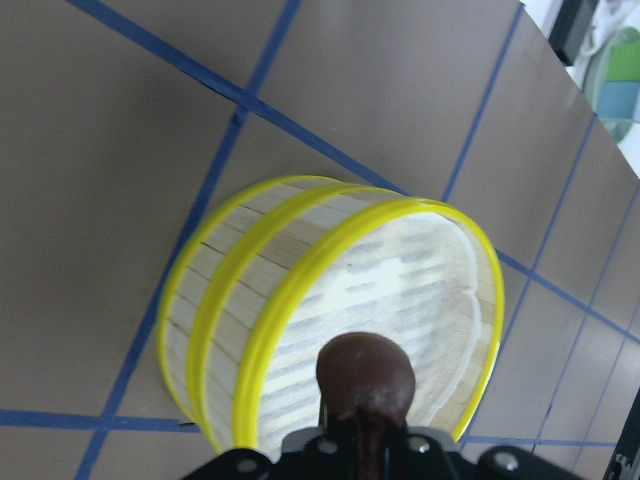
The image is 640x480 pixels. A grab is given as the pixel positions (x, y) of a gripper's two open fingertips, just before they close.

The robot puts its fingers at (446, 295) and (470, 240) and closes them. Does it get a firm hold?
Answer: No

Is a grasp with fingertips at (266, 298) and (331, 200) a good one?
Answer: No

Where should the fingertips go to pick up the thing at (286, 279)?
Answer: [[405, 238], [422, 181]]

